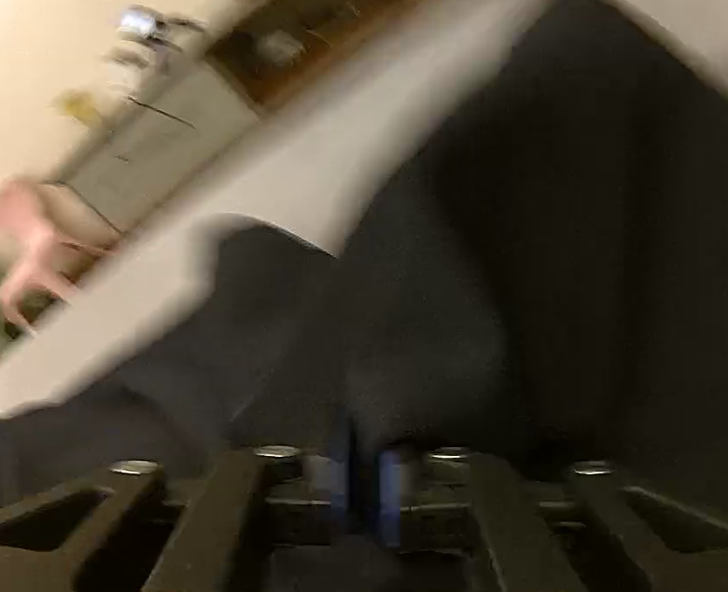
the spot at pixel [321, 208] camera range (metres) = 0.5
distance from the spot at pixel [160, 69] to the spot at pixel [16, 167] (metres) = 0.9
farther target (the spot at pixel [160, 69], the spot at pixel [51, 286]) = spot at pixel [51, 286]
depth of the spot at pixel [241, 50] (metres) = 1.7
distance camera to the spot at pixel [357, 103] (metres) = 0.6
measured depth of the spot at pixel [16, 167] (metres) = 2.1
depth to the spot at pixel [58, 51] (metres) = 1.8
